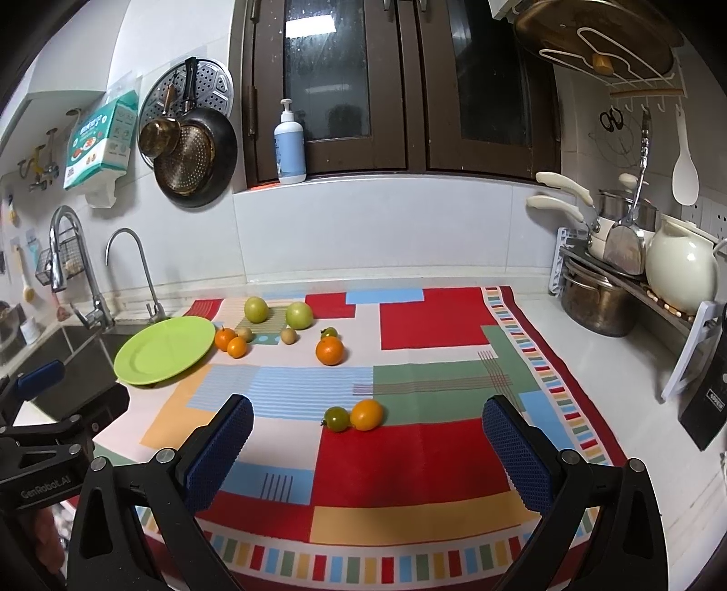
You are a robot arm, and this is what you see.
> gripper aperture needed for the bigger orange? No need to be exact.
Around 42 millimetres across.
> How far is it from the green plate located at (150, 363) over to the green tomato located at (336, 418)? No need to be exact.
Straight line: 366 millimetres.
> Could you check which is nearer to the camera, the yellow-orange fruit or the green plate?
That's the yellow-orange fruit.
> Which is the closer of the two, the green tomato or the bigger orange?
The green tomato is closest.
